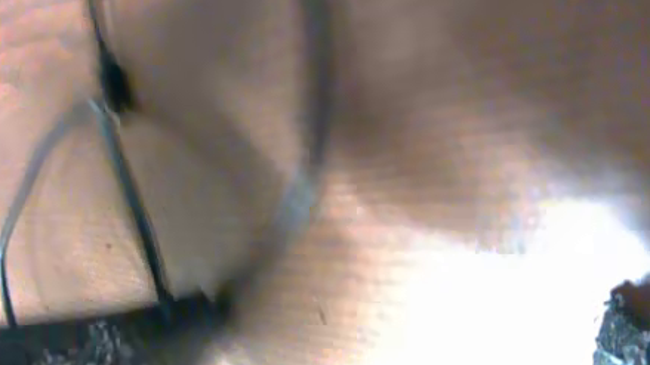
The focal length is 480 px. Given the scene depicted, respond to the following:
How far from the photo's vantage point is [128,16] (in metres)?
0.19

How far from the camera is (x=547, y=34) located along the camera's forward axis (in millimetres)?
88

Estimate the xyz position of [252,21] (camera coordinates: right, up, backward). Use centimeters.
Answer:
(-2.1, 4.7, -14.1)

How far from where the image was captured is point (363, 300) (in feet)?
0.43

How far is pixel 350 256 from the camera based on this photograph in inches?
5.22

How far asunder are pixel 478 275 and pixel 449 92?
0.04m

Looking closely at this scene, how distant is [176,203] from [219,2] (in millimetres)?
78

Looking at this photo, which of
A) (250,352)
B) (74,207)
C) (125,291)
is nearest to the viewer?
(250,352)

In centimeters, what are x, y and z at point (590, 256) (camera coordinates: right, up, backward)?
(5.2, -1.4, -9.0)

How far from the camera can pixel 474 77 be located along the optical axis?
9.9 centimetres

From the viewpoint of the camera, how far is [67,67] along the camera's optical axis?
0.23 metres

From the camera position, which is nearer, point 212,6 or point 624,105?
point 624,105

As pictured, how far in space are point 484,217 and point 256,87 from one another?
0.08 metres

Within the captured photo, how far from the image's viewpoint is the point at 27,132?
11.10 inches

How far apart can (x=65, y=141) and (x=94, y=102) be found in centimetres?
4.2

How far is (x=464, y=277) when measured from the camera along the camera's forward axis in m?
0.11

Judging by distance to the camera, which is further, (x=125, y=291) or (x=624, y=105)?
(x=125, y=291)
